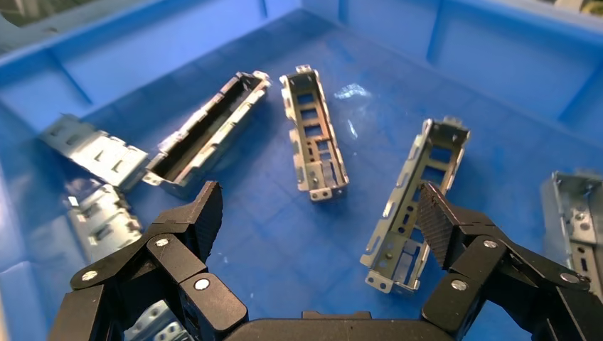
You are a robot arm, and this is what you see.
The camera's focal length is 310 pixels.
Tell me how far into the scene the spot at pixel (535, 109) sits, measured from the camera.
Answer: ~24 cm
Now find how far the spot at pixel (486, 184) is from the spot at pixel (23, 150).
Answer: ~34 cm
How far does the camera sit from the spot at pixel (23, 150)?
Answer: ~23 cm
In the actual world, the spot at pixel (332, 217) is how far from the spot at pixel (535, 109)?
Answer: ~18 cm
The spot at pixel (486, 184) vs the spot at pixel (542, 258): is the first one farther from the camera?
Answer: yep
